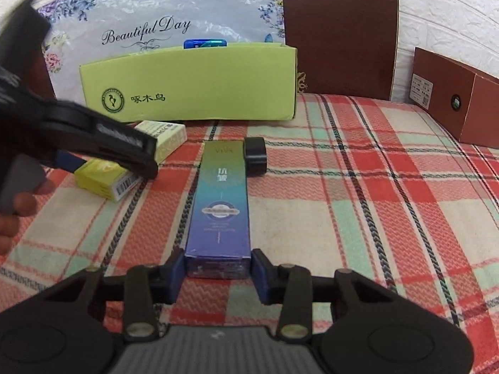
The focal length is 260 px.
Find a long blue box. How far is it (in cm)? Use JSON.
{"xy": [221, 209], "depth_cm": 15.3}
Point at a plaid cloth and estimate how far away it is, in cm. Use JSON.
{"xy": [340, 209], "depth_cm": 20.4}
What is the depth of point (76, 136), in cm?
13.6
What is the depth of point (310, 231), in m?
0.190
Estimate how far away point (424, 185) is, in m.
0.214
